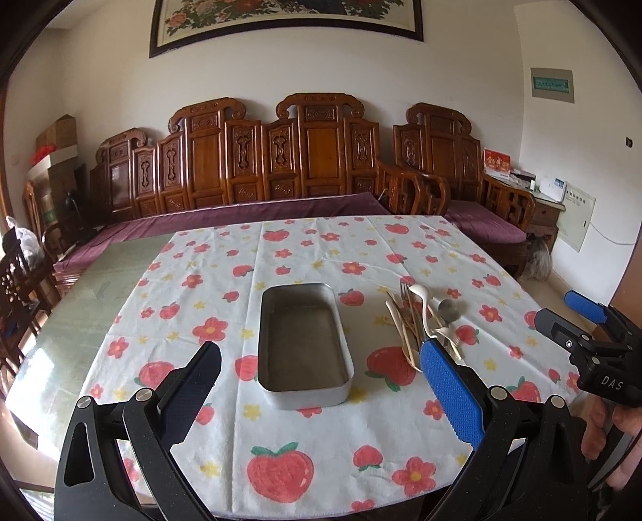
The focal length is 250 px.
> Depth reading at the spot at pixel (384,289), in m? Round it.
It's roughly 0.5 metres from the lens.
> The spot at pixel (230,371) is less than 0.19 metres from camera, true? Reply YES or NO.
NO
> Where along the depth axis is the spot at pixel (272,114), counting from the camera, in m? Round it.
1.2 metres from the camera.
> How far from the camera would you say the spot at pixel (295,91) is, in m? Round it.
The spot at pixel (295,91) sits about 1.2 metres away.
> distance from camera to the spot at pixel (198,217), in m? Round it.
It's 1.2 metres away.
